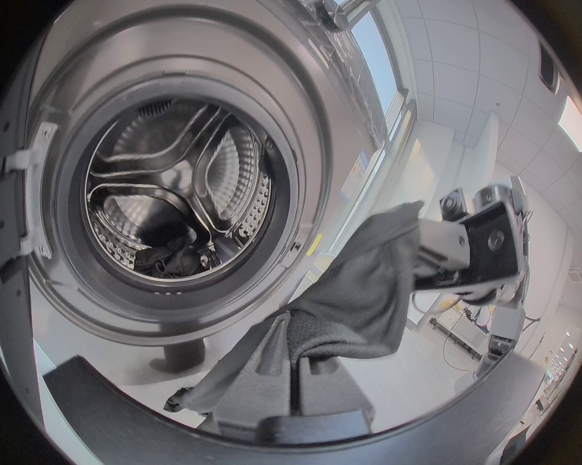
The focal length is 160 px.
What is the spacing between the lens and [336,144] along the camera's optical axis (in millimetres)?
236

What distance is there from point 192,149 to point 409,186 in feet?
8.533

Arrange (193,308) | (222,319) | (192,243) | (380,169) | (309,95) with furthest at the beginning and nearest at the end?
(380,169) → (192,243) → (222,319) → (193,308) → (309,95)

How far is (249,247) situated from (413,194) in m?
2.513

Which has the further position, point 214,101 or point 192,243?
point 192,243

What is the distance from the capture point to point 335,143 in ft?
0.766

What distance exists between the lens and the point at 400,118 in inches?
68.74

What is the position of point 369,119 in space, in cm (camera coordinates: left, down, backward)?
(-15.0, -21.6, -24.1)

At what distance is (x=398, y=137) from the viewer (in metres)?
1.800

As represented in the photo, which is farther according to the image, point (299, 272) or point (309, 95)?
point (299, 272)

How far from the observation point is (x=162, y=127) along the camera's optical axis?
0.864 feet

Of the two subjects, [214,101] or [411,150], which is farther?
[411,150]

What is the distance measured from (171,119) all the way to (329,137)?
1.222 feet

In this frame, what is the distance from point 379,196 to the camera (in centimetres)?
202.5

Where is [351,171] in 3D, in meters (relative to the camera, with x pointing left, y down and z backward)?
(-0.125, -0.127, -0.302)

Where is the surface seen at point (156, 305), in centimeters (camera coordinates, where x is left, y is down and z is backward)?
(20.6, 11.3, -18.1)

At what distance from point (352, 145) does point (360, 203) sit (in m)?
1.971

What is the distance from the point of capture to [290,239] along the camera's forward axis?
299mm

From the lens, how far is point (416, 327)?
121.6cm

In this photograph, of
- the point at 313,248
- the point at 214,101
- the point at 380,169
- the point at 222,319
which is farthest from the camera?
the point at 380,169

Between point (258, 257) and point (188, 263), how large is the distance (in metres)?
0.179

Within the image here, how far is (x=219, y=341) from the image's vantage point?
0.973 feet

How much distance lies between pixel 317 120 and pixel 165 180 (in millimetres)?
379
